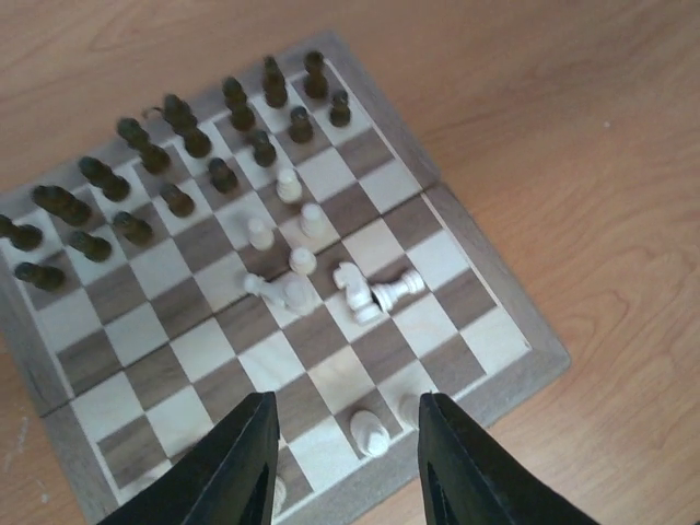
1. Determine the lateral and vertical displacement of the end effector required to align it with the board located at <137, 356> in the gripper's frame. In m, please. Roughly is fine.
left 0.13m / down 0.09m
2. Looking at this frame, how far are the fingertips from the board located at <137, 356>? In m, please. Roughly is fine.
0.20m
